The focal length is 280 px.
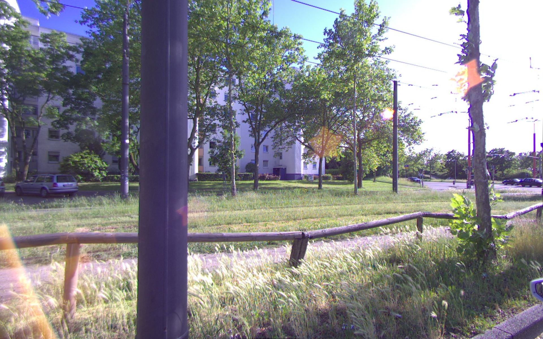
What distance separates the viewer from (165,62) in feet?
5.97

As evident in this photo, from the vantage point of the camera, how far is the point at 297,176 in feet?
171

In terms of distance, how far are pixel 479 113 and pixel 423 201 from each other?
40.1ft

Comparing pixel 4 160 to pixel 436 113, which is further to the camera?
pixel 4 160

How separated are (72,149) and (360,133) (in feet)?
121

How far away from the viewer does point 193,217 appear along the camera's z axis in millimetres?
7768

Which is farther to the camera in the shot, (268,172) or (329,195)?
(268,172)

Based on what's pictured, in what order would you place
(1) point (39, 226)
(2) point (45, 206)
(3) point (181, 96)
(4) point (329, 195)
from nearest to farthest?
1. (3) point (181, 96)
2. (1) point (39, 226)
3. (2) point (45, 206)
4. (4) point (329, 195)

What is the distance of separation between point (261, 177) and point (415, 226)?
39.7 metres

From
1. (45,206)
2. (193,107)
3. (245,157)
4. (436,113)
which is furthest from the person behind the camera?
(245,157)

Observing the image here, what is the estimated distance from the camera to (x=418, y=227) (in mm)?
7571

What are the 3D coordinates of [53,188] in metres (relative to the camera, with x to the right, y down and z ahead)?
(-13.61, 0.99, 17.19)

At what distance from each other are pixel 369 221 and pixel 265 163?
4575 centimetres

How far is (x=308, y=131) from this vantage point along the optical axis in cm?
3176

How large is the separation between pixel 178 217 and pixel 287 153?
44711 mm

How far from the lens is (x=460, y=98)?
15.0ft

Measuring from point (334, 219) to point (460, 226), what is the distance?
3830 millimetres

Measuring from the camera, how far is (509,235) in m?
4.90

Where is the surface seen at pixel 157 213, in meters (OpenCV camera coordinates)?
(-3.85, 1.35, 9.26)

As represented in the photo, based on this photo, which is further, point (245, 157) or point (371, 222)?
point (245, 157)

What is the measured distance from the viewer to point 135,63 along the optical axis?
1804mm

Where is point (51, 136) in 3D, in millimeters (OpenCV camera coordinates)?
(-27850, -4301, 34905)

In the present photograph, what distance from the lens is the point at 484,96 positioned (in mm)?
4380
